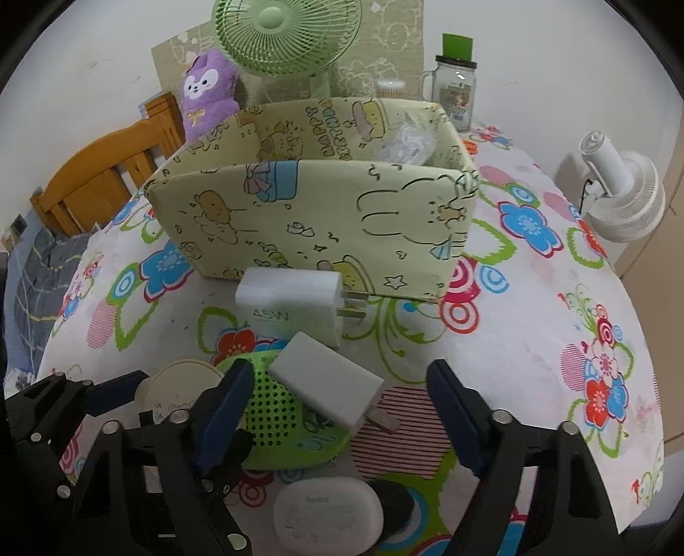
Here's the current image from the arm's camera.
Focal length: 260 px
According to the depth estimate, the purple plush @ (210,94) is 0.35m from the camera.
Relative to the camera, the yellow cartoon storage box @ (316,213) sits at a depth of 0.12m.
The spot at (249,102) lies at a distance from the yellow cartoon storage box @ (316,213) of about 0.54m.
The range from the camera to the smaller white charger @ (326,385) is 0.10m.
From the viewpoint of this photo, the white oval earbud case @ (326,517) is 0.09m away.
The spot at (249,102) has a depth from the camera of 0.45m.
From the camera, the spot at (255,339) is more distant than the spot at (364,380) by 0.07m.
